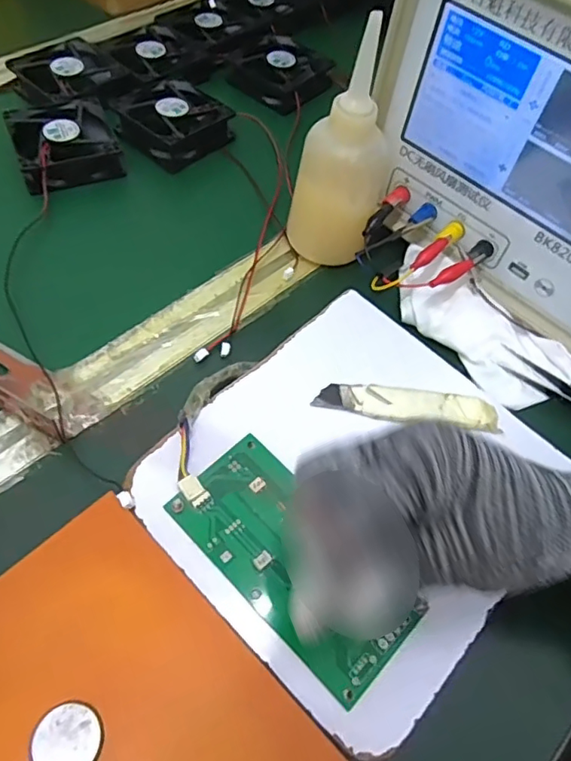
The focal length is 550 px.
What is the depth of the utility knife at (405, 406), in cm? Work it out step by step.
Edge pixels: (315, 396), (498, 418)
True size parallel to the image plane ~ 11.5 cm
Apparent size = sqrt((498 - 315)**2 + (418 - 396)**2) = 184 px
Distance from the camera = focal length * true size / apparent size = 550 * 11.5 / 184 = 34.4 cm
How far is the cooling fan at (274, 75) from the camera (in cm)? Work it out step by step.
Edge pixels: (244, 53), (319, 95)
True size parallel to the image plane ~ 8.5 cm
Apparent size = sqrt((319 - 244)**2 + (95 - 53)**2) = 86 px
Distance from the camera = focal length * true size / apparent size = 550 * 8.5 / 86 = 54.4 cm
